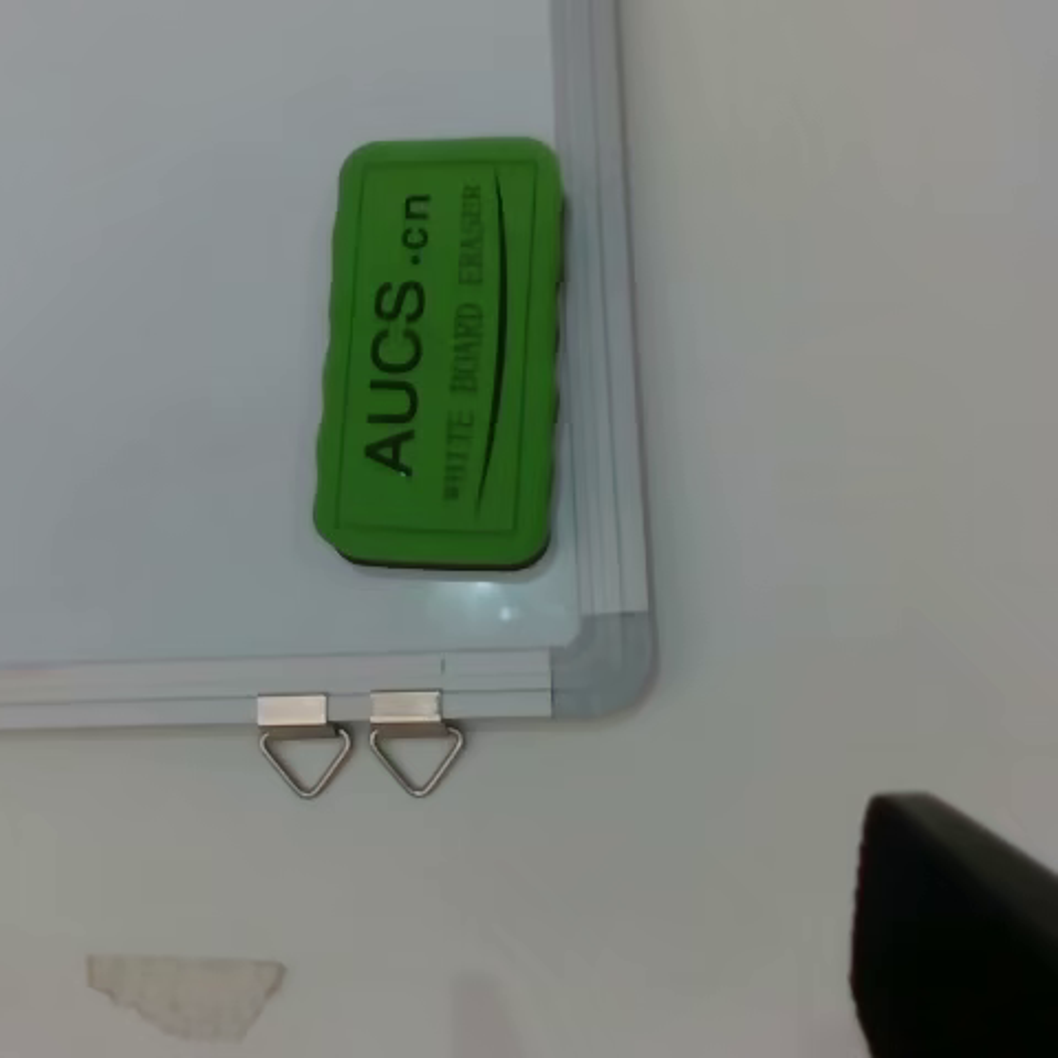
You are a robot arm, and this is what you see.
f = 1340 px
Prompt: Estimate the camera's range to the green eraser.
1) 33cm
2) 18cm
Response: 1

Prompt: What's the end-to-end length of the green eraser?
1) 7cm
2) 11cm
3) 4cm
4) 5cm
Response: 2

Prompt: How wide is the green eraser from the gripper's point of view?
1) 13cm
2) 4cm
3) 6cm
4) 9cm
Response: 3

